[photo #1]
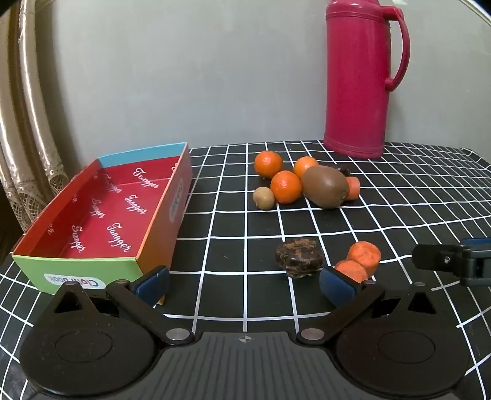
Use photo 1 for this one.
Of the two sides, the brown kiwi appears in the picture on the right.
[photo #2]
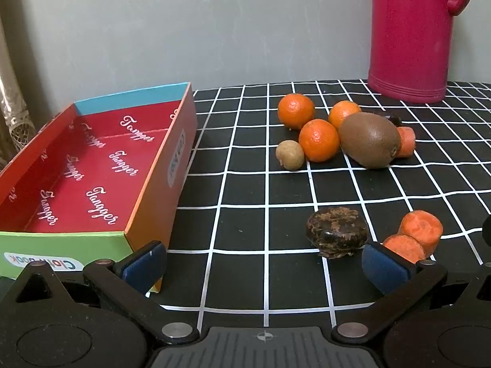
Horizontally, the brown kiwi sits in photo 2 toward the right.
